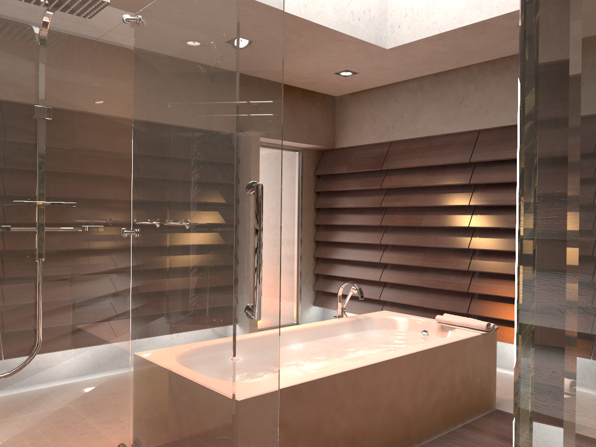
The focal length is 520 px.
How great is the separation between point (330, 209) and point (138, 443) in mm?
4570

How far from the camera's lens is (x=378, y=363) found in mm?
2498

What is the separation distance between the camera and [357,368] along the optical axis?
239 cm

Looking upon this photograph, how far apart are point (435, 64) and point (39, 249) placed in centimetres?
374

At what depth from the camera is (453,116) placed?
4.71 meters

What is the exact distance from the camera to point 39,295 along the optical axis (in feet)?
4.55

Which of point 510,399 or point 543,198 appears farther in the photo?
point 510,399

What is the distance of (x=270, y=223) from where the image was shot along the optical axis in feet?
5.15

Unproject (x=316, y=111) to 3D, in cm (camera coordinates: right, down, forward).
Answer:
(20, -122, 563)

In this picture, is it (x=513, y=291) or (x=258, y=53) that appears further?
(x=513, y=291)

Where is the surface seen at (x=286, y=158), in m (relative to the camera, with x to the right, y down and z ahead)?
(-0.13, -0.72, 5.72)

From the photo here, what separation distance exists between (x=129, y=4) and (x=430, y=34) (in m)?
2.73

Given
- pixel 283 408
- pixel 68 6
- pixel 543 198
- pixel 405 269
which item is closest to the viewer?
pixel 543 198

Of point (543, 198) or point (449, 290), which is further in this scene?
point (449, 290)

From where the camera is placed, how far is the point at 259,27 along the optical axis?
1.55 meters

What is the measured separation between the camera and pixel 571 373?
175mm

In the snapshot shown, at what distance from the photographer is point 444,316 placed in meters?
3.41

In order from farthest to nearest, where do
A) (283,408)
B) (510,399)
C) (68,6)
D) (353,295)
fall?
(353,295)
(510,399)
(283,408)
(68,6)

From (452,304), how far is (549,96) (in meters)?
4.72

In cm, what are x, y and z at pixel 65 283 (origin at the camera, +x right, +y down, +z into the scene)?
(-63, 16, 141)

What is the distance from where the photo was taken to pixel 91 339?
1426 mm

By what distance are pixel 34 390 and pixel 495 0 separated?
3.33 m

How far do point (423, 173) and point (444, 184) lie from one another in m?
0.31
